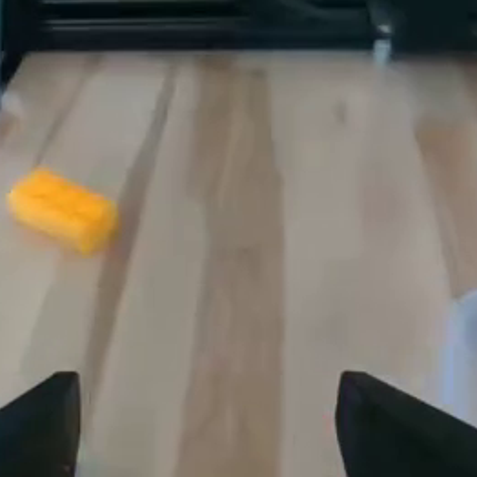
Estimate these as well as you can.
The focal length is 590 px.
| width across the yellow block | 1.4 inches |
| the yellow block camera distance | 14.1 inches |
